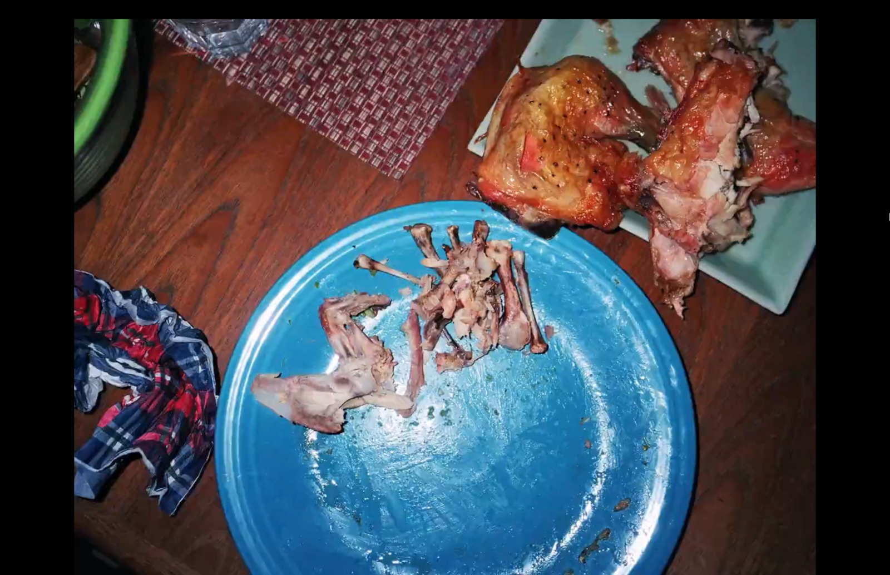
Is the clear glass cup at pixel [221, 35] more than 20 centimetres from where the picture was taken? (Y/N)
=> Y
How far is the picked-clean chicken bone at pixel [344, 380] from where the picture was taken?
=> 40.2 centimetres
So how far is the clear glass cup at pixel [221, 35] from the red checkered placemat at pixel [360, 78]?
=> 9.1 centimetres
The red checkered placemat at pixel [360, 78] and the roasted chicken piece at pixel [698, 173]: which is further from the camera?
=> the red checkered placemat
What distance is the plaid cloth at pixel [154, 388] from the camera at?
=> 40.9 centimetres
